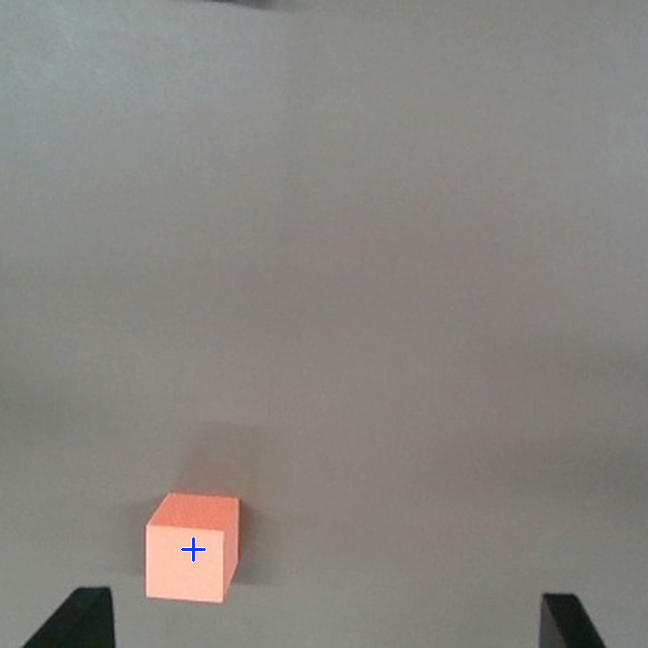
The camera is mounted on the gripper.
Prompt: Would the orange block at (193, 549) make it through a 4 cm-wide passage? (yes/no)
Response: No

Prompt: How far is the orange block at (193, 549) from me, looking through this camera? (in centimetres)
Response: 55.8 cm

